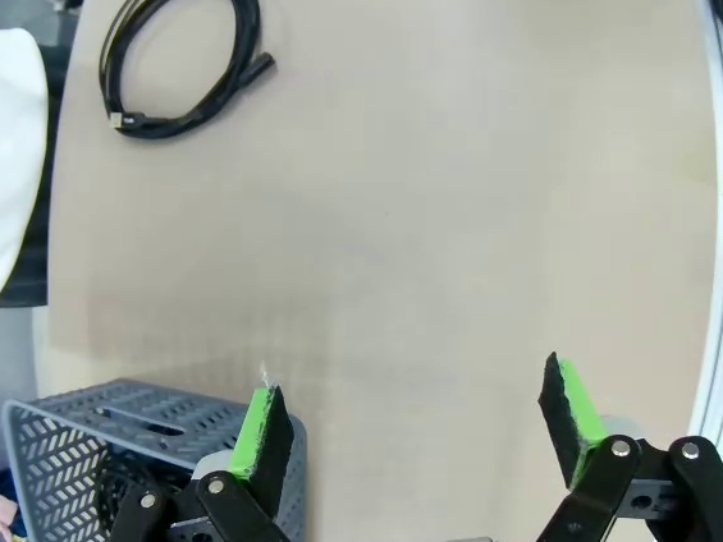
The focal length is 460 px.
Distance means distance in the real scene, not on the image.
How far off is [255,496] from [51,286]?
428 mm

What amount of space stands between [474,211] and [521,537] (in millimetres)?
260

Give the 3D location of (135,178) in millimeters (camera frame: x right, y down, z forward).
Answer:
(-200, -83, 374)

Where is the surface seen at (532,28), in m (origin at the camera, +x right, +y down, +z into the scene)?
(0.129, -0.181, 0.299)

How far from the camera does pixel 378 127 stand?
0.327m

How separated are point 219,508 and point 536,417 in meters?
0.284

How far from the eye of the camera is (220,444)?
273 mm

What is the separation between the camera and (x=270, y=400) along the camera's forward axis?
0.420 ft

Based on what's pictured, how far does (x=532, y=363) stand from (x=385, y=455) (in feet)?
0.427

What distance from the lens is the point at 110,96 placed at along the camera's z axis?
0.365m

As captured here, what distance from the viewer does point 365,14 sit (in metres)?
0.324

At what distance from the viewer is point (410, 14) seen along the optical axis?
0.317 meters

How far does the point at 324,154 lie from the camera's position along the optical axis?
1.104ft

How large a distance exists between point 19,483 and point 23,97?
365 millimetres

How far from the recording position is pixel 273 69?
1.123ft

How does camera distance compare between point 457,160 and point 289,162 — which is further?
point 289,162

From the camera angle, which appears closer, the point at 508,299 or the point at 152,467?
the point at 508,299

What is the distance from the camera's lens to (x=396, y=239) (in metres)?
0.328

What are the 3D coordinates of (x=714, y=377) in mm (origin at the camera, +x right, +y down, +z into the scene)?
(276, 81, 281)

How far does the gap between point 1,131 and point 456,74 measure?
1.374 ft

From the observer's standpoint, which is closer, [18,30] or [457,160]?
[457,160]
